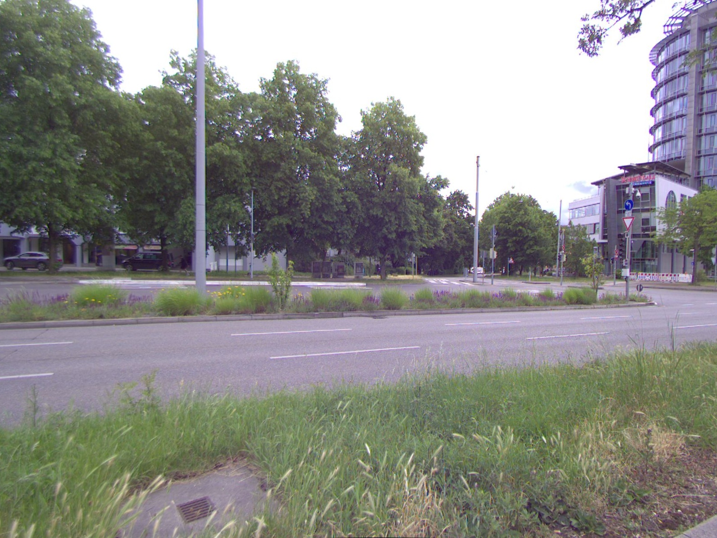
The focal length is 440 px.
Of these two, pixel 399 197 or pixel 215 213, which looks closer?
pixel 215 213

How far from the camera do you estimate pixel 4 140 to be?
78.3 ft

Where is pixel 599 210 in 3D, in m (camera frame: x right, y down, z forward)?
(38.89, -9.06, 68.96)

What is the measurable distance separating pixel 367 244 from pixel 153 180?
1795 cm

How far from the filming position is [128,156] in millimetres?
27795

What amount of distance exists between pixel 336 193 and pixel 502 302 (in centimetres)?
1665

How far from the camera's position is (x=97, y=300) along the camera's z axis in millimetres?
12769

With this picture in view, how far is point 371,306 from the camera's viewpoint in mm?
15552

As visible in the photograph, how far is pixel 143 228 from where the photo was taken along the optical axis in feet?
105

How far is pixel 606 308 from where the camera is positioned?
17971mm

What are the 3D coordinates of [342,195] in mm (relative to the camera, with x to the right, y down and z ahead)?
(-1185, -5315, 33496)

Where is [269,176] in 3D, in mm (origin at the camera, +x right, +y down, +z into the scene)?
(-6255, -6328, 31924)

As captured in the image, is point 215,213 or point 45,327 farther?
point 215,213

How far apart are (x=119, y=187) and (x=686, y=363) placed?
1280 inches

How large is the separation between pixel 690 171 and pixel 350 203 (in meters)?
72.7

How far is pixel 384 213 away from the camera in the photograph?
33.4 meters

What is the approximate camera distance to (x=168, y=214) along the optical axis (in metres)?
31.8

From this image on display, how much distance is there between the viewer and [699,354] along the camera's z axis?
5.68 m

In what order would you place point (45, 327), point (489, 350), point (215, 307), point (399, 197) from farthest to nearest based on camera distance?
1. point (399, 197)
2. point (215, 307)
3. point (45, 327)
4. point (489, 350)

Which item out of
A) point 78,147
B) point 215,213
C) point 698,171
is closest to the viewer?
point 78,147

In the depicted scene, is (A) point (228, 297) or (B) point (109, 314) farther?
(A) point (228, 297)

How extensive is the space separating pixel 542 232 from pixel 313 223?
3936 centimetres

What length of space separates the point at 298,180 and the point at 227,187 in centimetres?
519
